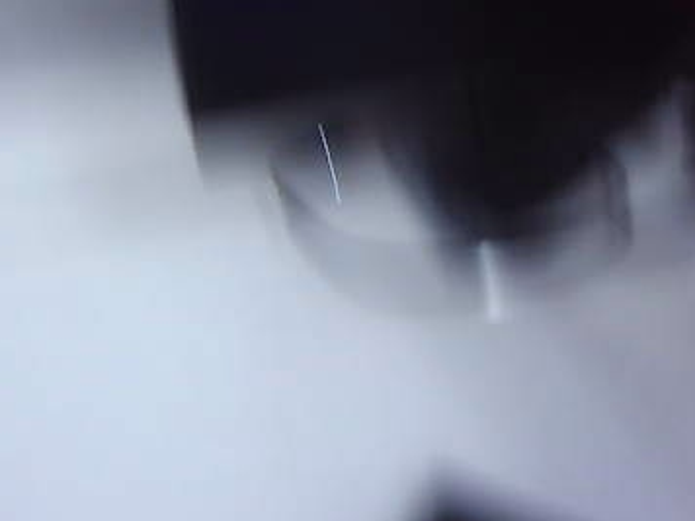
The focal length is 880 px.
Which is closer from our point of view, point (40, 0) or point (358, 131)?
point (40, 0)

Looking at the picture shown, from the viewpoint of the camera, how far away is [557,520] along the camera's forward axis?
35.7cm

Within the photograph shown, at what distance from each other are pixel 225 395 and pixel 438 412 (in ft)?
0.309

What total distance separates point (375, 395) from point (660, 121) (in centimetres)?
26.5

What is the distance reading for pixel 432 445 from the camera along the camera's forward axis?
38.1cm

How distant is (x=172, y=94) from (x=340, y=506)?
250 mm

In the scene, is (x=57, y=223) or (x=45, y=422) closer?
(x=45, y=422)

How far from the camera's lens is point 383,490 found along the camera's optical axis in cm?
36.3

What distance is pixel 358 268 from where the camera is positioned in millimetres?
462

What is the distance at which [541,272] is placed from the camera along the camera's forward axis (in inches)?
18.16

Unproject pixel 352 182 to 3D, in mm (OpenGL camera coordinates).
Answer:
(3, 46, -516)

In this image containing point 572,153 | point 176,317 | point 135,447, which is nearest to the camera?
point 135,447

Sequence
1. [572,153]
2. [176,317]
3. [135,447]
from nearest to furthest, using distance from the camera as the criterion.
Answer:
[135,447], [176,317], [572,153]

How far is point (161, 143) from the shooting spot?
501 millimetres

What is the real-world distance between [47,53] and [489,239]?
252 millimetres

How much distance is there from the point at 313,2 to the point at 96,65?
5.77 inches

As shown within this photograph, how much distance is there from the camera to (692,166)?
519 mm

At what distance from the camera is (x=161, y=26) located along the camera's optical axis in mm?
470

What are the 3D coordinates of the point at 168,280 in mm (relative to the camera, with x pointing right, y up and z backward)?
(-92, -10, -452)

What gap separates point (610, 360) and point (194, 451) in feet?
0.634

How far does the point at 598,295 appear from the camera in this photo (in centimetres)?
45.1

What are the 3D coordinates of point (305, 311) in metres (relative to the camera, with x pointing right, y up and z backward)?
(-0.021, -0.025, -0.438)
